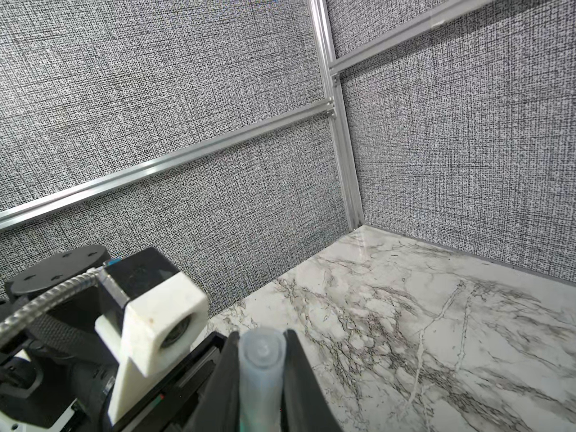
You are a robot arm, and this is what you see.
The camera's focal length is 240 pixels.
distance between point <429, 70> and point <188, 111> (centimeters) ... 56
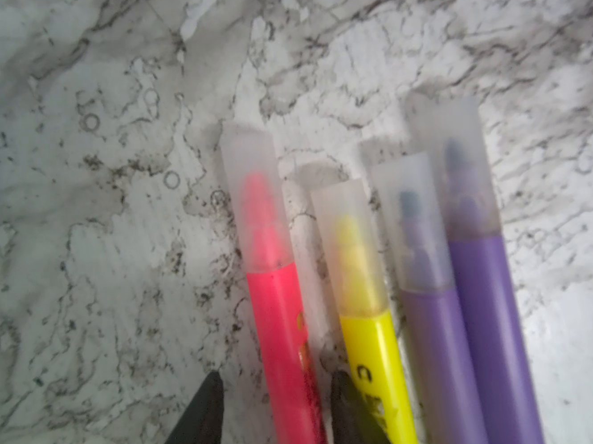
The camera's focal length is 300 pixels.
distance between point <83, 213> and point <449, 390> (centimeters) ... 12
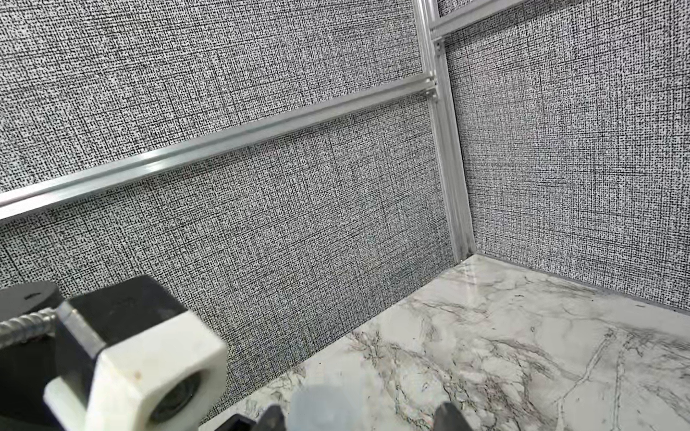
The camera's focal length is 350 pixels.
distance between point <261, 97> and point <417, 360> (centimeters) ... 49
